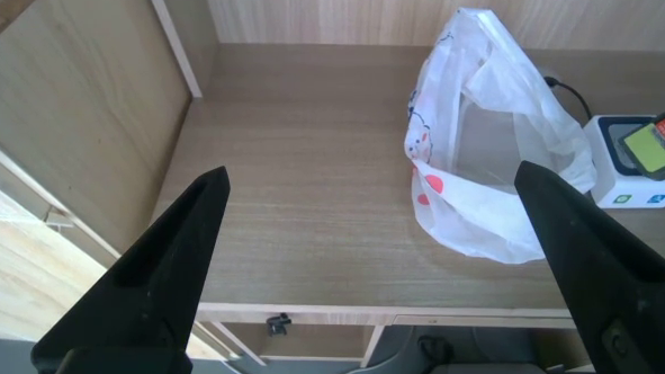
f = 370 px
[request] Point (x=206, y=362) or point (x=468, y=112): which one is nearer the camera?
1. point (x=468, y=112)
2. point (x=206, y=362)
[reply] 1
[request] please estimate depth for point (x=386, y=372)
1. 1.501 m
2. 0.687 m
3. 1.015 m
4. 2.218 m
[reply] 3
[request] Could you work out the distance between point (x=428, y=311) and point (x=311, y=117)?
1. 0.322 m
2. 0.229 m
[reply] 1
